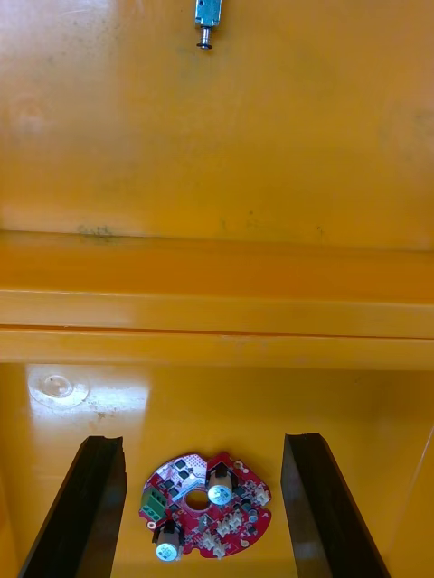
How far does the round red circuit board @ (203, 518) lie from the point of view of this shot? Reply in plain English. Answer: That's 0.250 m.
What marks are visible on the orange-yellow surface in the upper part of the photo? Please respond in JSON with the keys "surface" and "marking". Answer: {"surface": "orange-yellow, glossy", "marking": "faint dark smudges and small scuffs"}
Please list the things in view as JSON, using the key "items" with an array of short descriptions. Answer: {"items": ["red circuit board with mounted components", "small teal object with a metal, spring-like shaft", "orange-yellow surface with a raised ridge", "two dark gripper fingers"]}
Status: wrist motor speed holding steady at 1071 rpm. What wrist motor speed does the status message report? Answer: The status message reports a wrist motor speed of 1071 rpm.
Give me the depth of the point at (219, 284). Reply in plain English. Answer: The camera is 0.142 m from the point at (219, 284).
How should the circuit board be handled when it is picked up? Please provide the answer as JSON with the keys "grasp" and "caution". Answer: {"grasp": "Hold the board gently by its outer edges.", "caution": "Avoid pressing on the mounted components or applying excessive force."}
